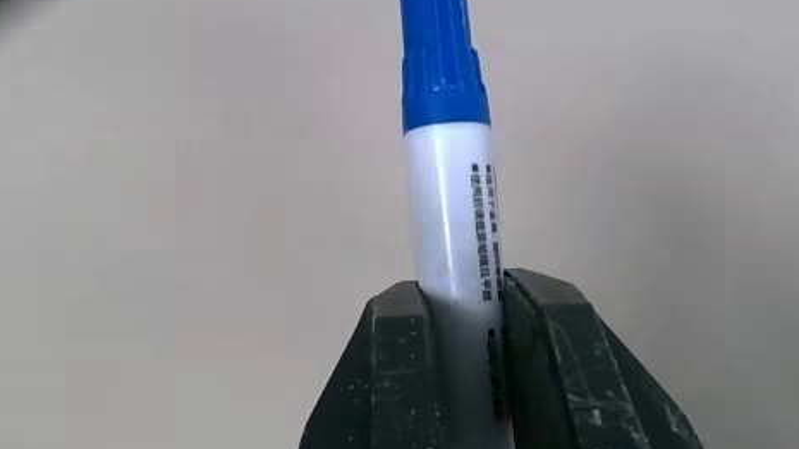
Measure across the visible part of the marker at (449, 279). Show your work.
Physical size ≈ 1.2 cm
Edges: (419, 282), (503, 274)
Apparent size = √((503 - 419)² + (282 - 274)²) = 84 px
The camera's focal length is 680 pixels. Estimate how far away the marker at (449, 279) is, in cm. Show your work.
Distance = focal length · physical size / apparent size = 680 · 1.2 / 84 = 9.7 cm
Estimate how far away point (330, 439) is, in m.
0.07
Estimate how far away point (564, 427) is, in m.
0.07
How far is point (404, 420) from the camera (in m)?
0.07
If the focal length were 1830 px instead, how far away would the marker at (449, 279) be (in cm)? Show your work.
Distance = focal length · physical size / apparent size = 1830 · 1.2 / 84 = 26.1 cm
